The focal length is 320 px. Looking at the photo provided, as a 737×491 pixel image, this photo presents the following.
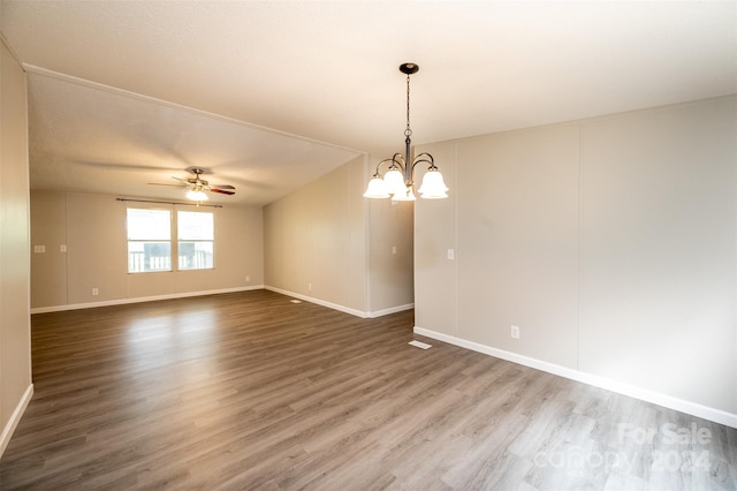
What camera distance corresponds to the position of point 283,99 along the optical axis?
2979 mm

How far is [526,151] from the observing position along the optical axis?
3.46 metres

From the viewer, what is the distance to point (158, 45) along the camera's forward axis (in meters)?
2.11

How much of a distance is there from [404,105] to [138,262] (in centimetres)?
647

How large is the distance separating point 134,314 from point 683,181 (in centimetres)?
757

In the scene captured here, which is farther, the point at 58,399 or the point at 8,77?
the point at 58,399

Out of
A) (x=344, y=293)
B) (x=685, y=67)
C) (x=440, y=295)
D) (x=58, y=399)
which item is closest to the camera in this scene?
(x=685, y=67)

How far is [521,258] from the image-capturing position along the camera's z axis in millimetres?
3537

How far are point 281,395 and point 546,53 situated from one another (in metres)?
3.31

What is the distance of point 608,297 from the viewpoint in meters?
2.99

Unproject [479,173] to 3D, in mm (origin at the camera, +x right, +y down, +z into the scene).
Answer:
(1335, -864, 3834)

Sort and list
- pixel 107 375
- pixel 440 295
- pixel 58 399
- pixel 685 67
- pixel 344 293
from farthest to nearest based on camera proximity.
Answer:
pixel 344 293
pixel 440 295
pixel 107 375
pixel 58 399
pixel 685 67

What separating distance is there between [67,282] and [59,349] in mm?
2726

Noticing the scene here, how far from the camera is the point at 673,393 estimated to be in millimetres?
2680

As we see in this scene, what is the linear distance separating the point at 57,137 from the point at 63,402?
2.96m

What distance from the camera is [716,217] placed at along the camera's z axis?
2.50 metres

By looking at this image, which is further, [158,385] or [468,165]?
[468,165]

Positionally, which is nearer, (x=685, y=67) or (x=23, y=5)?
(x=23, y=5)

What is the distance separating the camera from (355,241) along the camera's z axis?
549 centimetres

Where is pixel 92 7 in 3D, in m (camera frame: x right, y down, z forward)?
(-1.52, -1.31, 1.76)

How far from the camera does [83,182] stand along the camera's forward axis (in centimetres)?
536

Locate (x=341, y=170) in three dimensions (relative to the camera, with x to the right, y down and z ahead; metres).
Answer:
(-0.48, -1.35, 5.70)

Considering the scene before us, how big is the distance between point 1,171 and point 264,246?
6.31 metres
